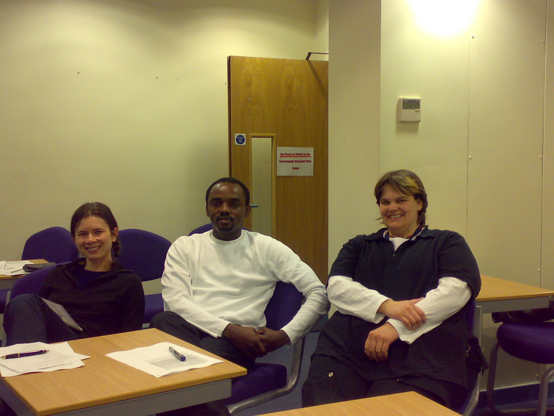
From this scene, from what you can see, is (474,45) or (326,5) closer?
(474,45)

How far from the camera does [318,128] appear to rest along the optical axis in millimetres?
4594

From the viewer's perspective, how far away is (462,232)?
2943mm

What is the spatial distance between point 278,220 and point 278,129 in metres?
0.80

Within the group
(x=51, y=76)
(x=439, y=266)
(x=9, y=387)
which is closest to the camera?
(x=9, y=387)

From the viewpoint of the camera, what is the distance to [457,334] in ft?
5.92

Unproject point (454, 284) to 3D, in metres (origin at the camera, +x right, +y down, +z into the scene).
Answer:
(0.64, 0.27, 1.84)

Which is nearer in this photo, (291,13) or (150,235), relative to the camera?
(150,235)

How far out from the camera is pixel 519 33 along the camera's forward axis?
296 centimetres

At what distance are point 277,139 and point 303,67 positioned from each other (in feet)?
2.18

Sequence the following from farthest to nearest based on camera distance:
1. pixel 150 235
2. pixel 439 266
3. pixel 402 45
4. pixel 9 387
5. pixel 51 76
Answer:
pixel 51 76, pixel 150 235, pixel 402 45, pixel 439 266, pixel 9 387

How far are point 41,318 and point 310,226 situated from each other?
311 cm

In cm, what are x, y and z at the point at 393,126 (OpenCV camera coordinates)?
(64, -45, 284)

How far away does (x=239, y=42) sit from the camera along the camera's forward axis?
4.73 m

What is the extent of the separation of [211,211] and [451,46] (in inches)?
64.7

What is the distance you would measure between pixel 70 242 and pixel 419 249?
239 centimetres

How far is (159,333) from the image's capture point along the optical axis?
1.66 m

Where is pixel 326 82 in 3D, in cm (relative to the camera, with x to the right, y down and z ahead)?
(44, -112, 457)

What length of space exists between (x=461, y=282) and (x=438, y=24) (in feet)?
5.40

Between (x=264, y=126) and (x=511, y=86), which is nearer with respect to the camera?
(x=511, y=86)

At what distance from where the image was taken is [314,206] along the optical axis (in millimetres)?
4613

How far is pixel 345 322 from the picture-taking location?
2.00 metres

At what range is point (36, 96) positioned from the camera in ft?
13.7
